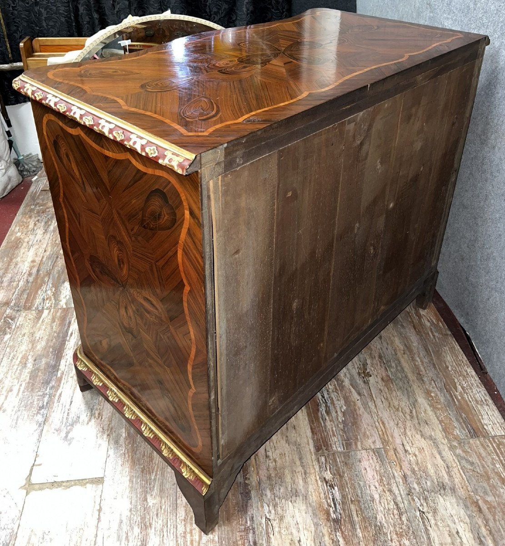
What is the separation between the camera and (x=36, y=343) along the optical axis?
1646 millimetres

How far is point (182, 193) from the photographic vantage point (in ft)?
2.55

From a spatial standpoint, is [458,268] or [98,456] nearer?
[98,456]

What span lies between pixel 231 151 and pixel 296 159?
0.17 m

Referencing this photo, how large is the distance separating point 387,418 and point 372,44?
934mm

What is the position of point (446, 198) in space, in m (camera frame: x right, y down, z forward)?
(0.55, -0.21, 1.51)

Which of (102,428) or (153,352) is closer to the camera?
(153,352)

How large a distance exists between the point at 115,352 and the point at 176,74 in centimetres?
62

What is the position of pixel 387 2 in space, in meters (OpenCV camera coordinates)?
(0.47, -0.95, 1.87)

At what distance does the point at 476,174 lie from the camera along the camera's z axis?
1518 mm

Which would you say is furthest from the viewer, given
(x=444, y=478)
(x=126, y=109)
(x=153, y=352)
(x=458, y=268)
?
(x=458, y=268)

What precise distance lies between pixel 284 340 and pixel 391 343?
659mm

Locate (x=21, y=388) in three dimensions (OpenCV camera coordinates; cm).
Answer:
(-65, 32, 149)

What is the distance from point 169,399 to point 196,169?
56 cm

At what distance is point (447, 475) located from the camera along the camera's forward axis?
49.8 inches

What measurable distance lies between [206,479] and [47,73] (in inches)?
33.6

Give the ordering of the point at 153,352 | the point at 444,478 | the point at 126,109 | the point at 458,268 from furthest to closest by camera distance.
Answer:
the point at 458,268 → the point at 444,478 → the point at 153,352 → the point at 126,109

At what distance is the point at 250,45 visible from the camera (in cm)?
123

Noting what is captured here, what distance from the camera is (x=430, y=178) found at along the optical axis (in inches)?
53.9

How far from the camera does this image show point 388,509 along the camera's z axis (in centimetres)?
120

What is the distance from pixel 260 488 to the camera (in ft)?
4.08

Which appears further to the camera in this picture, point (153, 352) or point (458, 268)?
point (458, 268)

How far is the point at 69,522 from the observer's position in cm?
116
